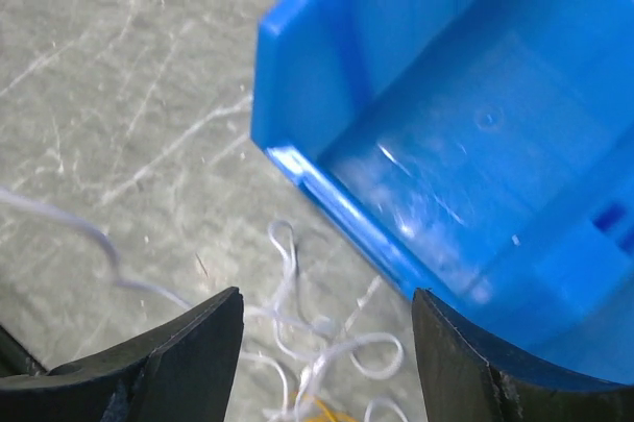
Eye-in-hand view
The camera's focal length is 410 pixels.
- how far till the fingertips are even with the blue bin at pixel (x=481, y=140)
Answer in centimetres. Roughly is fine.
- around 13 centimeters
- State whether the blue bin appears left or right of the gripper.
- right
